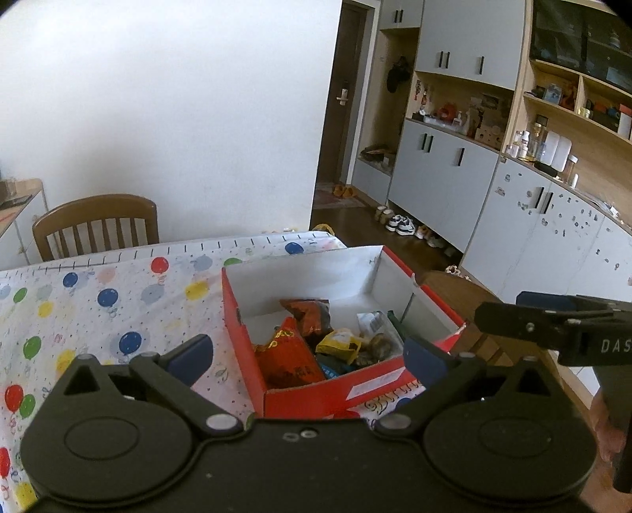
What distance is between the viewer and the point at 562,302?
16.3 centimetres

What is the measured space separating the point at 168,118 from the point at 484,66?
191.7 centimetres

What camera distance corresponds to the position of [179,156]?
1.037m

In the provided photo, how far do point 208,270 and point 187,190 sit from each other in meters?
0.753

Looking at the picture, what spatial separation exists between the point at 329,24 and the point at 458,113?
1.588 metres

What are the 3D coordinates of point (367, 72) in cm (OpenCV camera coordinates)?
(55.9, -192.2, 238.1)

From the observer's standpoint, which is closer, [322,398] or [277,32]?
[322,398]

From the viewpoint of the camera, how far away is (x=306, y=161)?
4.234 feet

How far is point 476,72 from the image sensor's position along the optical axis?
4.683 feet

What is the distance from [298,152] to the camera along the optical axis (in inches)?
49.12

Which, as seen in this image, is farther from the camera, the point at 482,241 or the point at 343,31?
the point at 343,31

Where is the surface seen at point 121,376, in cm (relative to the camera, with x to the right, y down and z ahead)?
(-6.0, 3.4, 7.5)

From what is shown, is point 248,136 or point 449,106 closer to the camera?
point 248,136

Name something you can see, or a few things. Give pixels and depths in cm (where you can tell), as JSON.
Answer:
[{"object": "crinkly red foil packet", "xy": [286, 361], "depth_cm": 31.1}, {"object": "red cardboard box", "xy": [347, 388], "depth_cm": 29.3}, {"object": "table", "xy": [118, 300], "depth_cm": 43.7}, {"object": "dark orange-brown packet", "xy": [308, 311], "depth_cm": 41.1}, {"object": "clear plastic bag", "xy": [373, 321]}, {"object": "small yellow packet", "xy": [339, 345], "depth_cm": 35.9}]

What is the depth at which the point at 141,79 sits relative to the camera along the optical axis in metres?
0.785

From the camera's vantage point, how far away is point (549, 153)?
51.44 inches

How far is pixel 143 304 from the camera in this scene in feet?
1.443

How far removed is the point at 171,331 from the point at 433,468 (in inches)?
17.22
